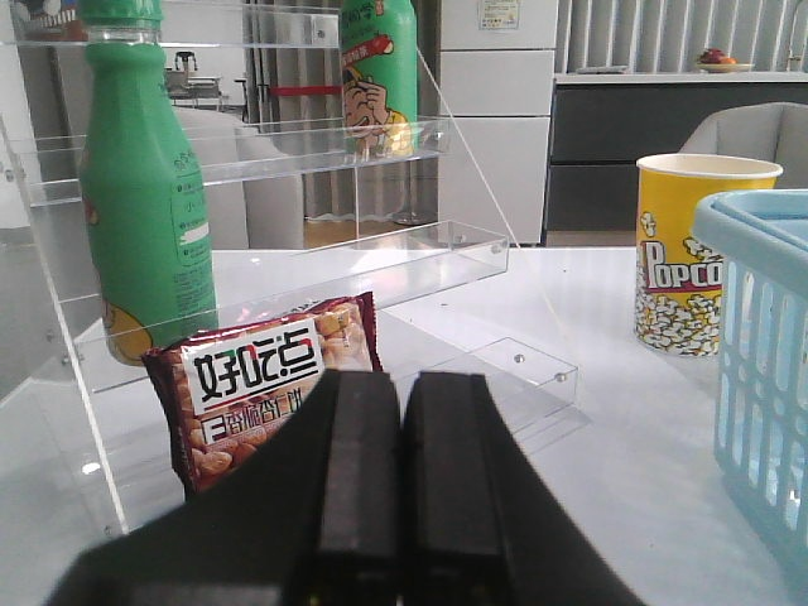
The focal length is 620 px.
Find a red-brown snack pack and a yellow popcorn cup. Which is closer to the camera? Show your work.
Red-brown snack pack: pixel (229, 384), depth ~ 34.0 cm
Yellow popcorn cup: pixel (677, 303), depth ~ 57.4 cm
Comparison: 34.0 < 57.4
Closer: red-brown snack pack
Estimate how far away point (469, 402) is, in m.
0.103
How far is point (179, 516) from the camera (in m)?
0.069
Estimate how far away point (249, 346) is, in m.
0.348
